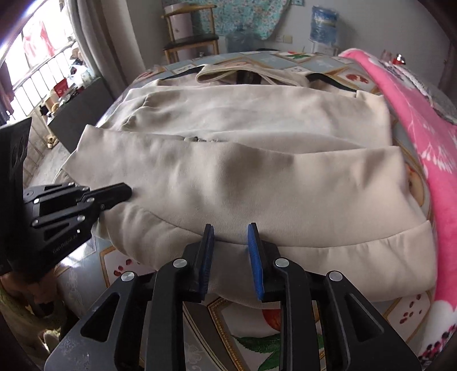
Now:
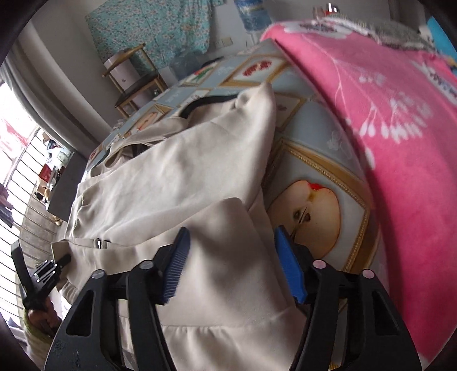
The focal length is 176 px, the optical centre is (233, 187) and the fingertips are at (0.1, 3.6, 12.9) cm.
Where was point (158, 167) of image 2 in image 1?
[293, 103]
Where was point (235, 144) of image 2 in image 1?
[368, 122]
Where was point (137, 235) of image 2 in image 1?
[294, 145]
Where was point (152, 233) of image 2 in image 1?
[323, 148]
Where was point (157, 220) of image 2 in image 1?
[321, 141]
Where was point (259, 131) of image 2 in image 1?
[386, 123]
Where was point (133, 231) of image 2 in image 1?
[285, 140]
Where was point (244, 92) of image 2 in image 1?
[360, 91]
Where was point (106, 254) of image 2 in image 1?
[239, 149]
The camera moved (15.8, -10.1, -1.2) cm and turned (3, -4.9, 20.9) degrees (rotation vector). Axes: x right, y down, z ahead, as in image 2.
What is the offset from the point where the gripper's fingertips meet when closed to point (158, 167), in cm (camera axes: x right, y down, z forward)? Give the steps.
Match in image 1: (293, 103)
Lens distortion: too large to triangulate
Estimated depth ≈ 22.1 cm
Right of the camera ≈ -10.0 cm
Down from the camera ≈ -2.7 cm
From the fingertips = (right, down, depth) - fingertips = (-10.0, -2.7, 22.1) - (0.1, 3.6, 12.9) = (-10.1, -6.3, 9.2) cm
If I closed now, would that point be between the fingertips? no
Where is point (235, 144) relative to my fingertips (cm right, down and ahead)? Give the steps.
Match in image 1: (368, 122)
Lens distortion: too large to triangulate
Estimated depth ≈ 18.0 cm
Right of the camera = (x - centre x) × depth / focal length = (235 - 233) × 18.0 / 176 = 0.2 cm
Down from the camera = (y - centre y) × depth / focal length = (144 - 187) × 18.0 / 176 = -4.4 cm
From the fingertips = (right, down, depth) - fingertips = (0.2, -4.4, 18.0) - (0.1, 3.6, 12.9) = (0.1, -8.0, 5.1) cm
If I closed now, would that point be between the fingertips? no
